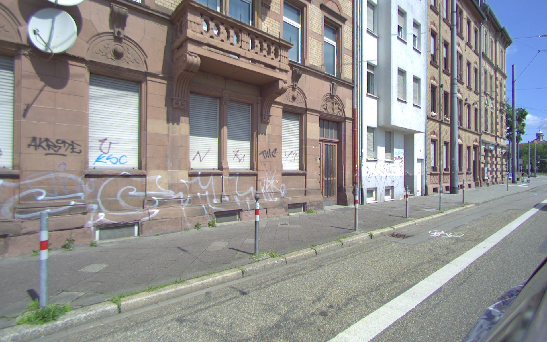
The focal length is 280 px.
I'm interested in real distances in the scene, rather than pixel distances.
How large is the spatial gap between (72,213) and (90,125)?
173 centimetres

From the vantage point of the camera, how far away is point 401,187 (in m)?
14.5

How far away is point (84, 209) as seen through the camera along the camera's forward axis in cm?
547

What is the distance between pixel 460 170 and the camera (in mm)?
17759

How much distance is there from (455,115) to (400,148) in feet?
20.5

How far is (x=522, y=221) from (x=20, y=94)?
500 inches

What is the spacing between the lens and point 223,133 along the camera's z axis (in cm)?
768

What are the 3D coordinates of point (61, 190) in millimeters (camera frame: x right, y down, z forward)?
(-3898, 415, 5286)

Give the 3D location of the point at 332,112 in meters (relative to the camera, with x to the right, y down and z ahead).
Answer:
(2.40, -2.03, 10.77)

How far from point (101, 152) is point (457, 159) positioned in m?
22.9

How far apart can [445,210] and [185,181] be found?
959 cm

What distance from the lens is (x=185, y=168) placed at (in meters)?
6.89

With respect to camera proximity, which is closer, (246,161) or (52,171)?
(52,171)

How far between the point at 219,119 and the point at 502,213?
34.3 ft

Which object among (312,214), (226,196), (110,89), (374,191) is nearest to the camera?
(110,89)

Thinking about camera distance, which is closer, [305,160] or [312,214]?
[312,214]

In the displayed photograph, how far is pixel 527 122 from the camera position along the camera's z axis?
3854 cm

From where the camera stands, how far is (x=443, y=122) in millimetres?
18487

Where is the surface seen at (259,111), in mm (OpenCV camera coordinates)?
(-308, -1604, 8446)

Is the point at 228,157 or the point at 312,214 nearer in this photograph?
the point at 228,157

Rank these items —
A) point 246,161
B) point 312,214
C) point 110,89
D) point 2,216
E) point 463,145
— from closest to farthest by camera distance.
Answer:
1. point 2,216
2. point 110,89
3. point 246,161
4. point 312,214
5. point 463,145

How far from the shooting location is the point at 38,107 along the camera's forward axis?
5.09 metres

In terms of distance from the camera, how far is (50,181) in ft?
17.0
